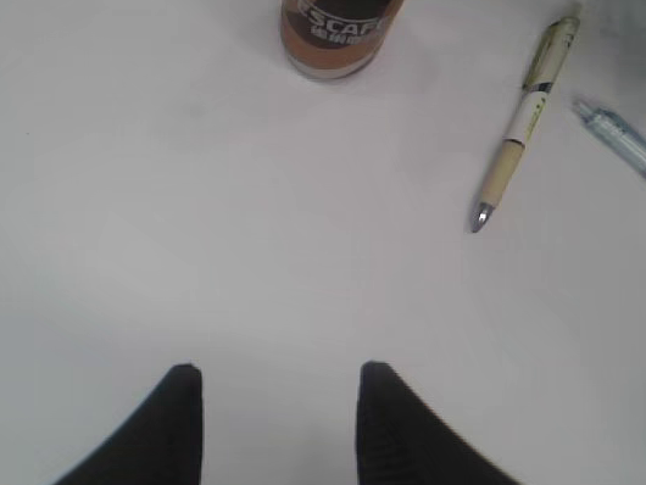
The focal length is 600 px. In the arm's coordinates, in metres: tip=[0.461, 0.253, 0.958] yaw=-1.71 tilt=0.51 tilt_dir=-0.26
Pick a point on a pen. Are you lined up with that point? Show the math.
Pen: pixel (558, 37)
Where the gripper would land: (249, 362)
Error right in the picture: about 0.171 m
Error up in the picture: about 0.182 m
Picture right, in the arm's axes = (cos(yaw), sin(yaw)) = (cos(-1.71), sin(-1.71)) = (-0.139, -0.990)
Picture up, in the arm's axes = (-sin(yaw), cos(yaw)) = (0.990, -0.139)
Move = error right * picture right + error up * picture up = 0.171 * (-0.139, -0.990) + 0.182 * (0.990, -0.139) = (0.156, -0.195) m
Target = tip + move = (0.461, 0.253) + (0.156, -0.195) = (0.617, 0.058) m
Distance to move = sqrt(0.156^2 + (-0.195)^2) = 0.250 m
Lined up (within 0.02 m)? 0.250 >= 0.02, so no
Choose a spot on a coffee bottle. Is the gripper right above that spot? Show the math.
Coffee bottle: pixel (337, 18)
Where the gripper would land: (249, 362)
Error right in the picture: about 0.036 m
Error up in the picture: about 0.155 m
Picture right, in the arm's axes = (cos(yaw), sin(yaw)) = (cos(-1.71), sin(-1.71)) = (-0.139, -0.990)
Picture up, in the arm's axes = (-sin(yaw), cos(yaw)) = (0.990, -0.139)
Move = error right * picture right + error up * picture up = 0.036 * (-0.139, -0.990) + 0.155 * (0.990, -0.139) = (0.148, -0.057) m
Target = tip + move = (0.461, 0.253) + (0.148, -0.057) = (0.609, 0.196) m
Distance to move = sqrt(0.148^2 + (-0.057)^2) = 0.159 m
Lined up (within 0.02 m)? 0.159 >= 0.02, so no
